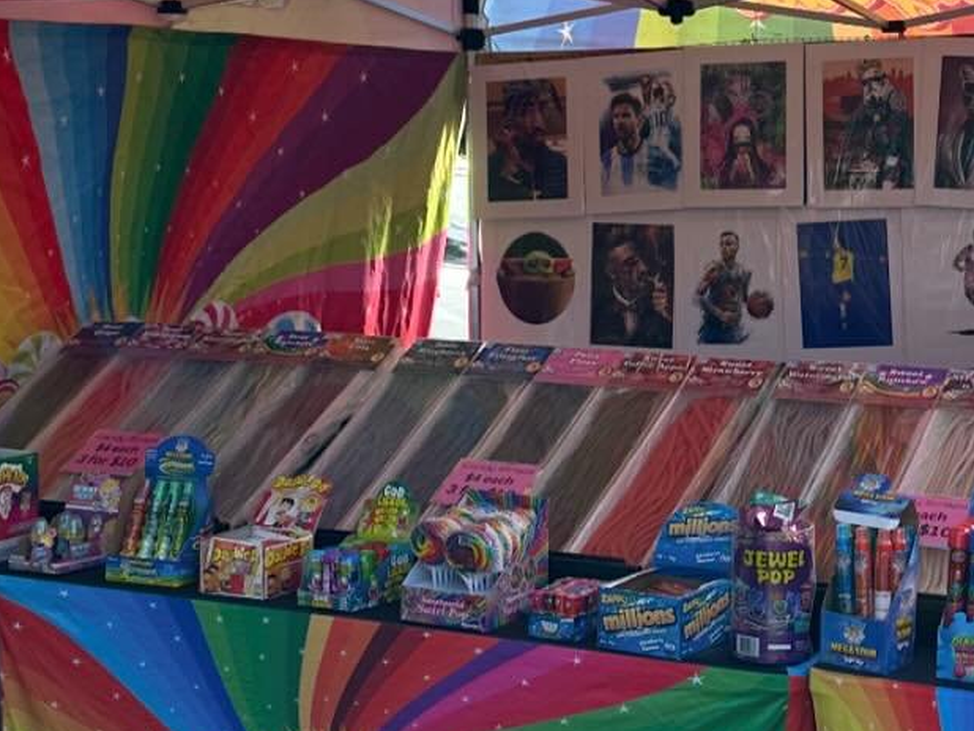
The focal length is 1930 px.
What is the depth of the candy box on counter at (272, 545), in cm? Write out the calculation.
Edges: (201, 539), (314, 539)
Real span ≈ 21.2 cm
Span in the image = 314 - 201 = 113 px
Distance from the camera = focal length × real span / span in the image = 1930 × 21.2 / 113 = 362.1 cm
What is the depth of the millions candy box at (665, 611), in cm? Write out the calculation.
Edges: (595, 613), (731, 623)
Real span ≈ 22.9 cm
Span in the image = √((731 - 595)² + (623 - 613)²) = 136 px
Distance from the camera = focal length × real span / span in the image = 1930 × 22.9 / 136 = 325.0 cm
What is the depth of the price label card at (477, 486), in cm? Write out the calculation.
Edges: (441, 483), (540, 482)
Real span ≈ 18.9 cm
Span in the image = √((540 - 441)² + (483 - 482)²) = 99 px
Distance from the camera = focal length × real span / span in the image = 1930 × 18.9 / 99 = 368.5 cm
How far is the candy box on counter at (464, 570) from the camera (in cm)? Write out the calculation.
Edges: (405, 577), (546, 576)
Real span ≈ 24.7 cm
Span in the image = √((546 - 405)² + (577 - 576)²) = 141 px
Distance from the camera = focal length × real span / span in the image = 1930 × 24.7 / 141 = 338.1 cm
